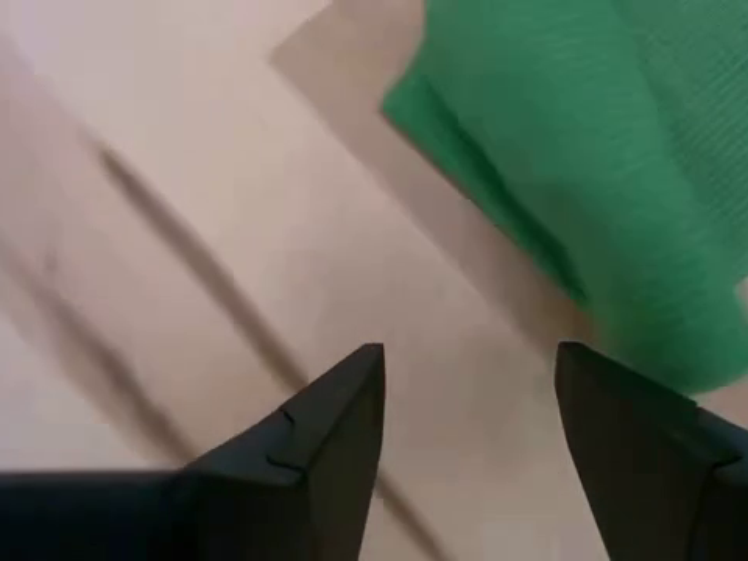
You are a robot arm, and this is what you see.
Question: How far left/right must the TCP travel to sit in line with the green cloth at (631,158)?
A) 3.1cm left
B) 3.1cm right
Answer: B

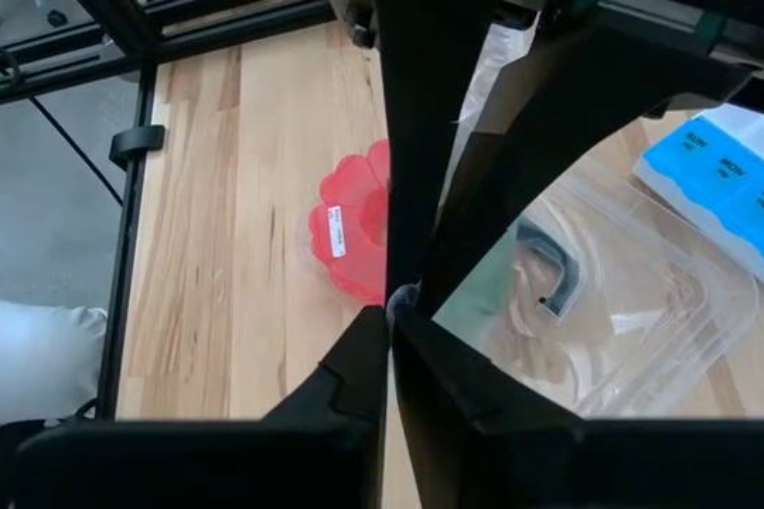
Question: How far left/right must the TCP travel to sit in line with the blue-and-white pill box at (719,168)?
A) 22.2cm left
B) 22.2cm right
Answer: B

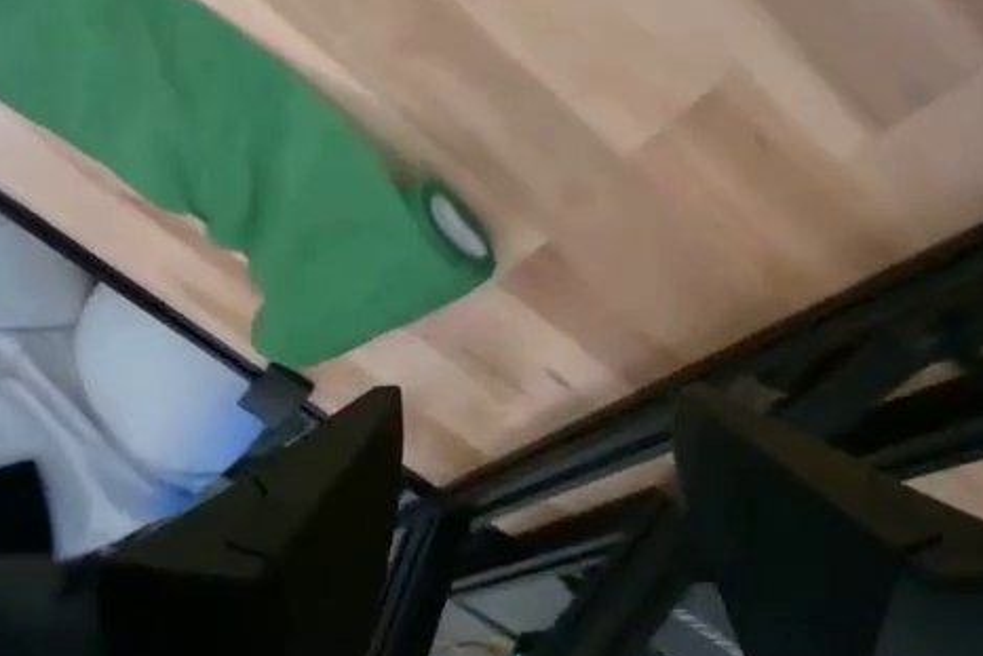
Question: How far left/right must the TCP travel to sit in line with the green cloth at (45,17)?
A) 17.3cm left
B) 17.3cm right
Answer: A

